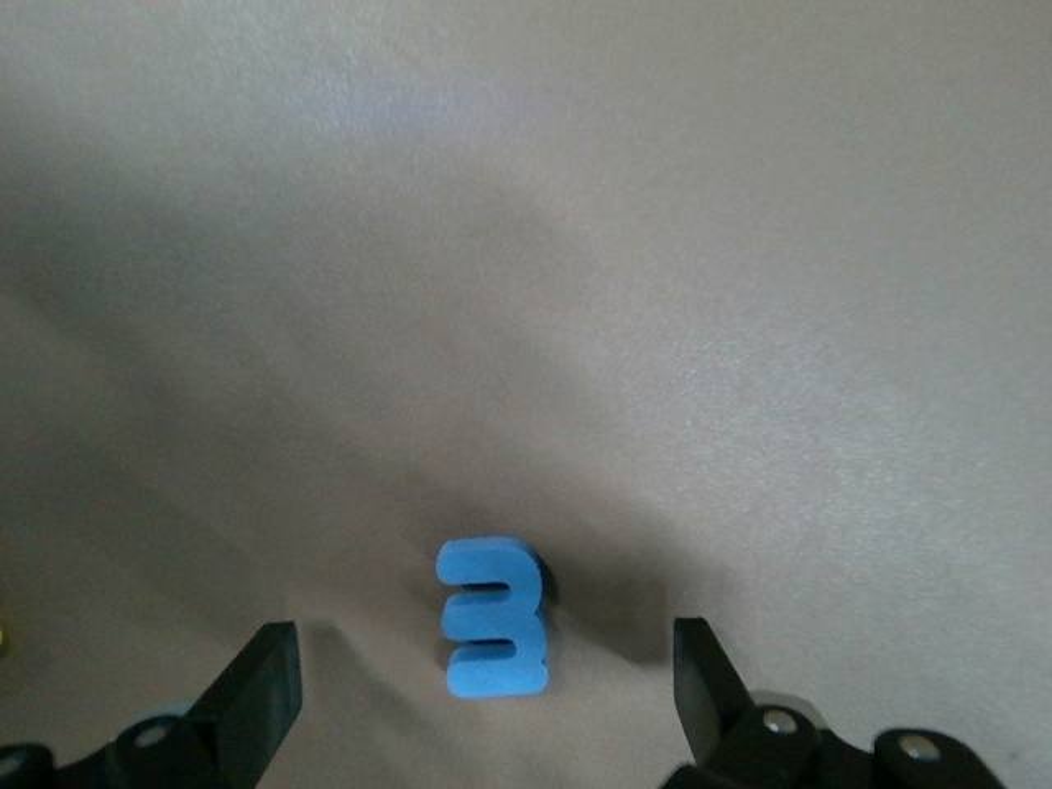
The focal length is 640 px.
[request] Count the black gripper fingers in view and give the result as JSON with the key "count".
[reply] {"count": 2}
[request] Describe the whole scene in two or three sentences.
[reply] A blue piece shaped like a letter m turned on its side lies on a plain greyish-beige surface, between two black gripper fingers at the bottom of the view. Soft shadows fall across the surface, and a bit of something yellow shows at the left edge.
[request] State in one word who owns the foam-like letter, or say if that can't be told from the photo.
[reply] Unknown
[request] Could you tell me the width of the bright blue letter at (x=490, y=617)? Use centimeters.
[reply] Approx. 2.4 centimetres
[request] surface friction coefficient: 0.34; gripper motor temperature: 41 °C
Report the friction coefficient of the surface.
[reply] The surface's friction coefficient is 0.34.
